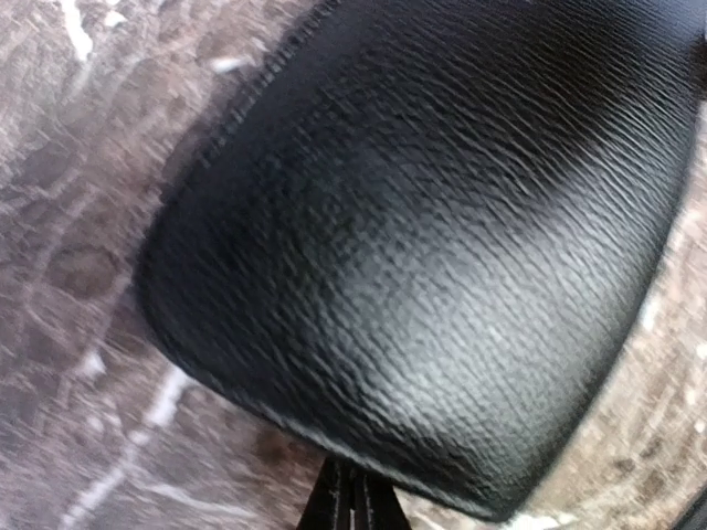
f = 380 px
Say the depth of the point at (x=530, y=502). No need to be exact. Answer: The point at (x=530, y=502) sits about 10cm away.
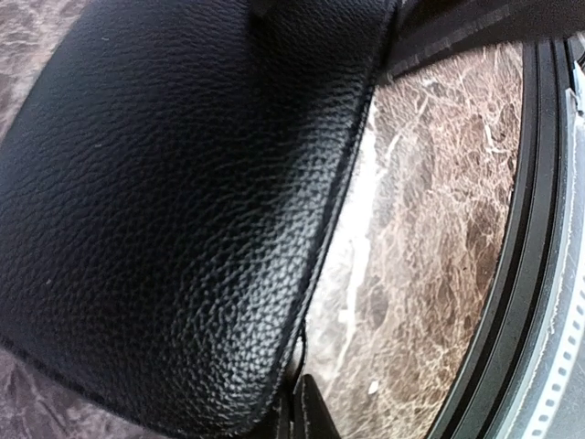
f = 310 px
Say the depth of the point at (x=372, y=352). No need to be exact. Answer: The point at (x=372, y=352) sits about 11cm away.
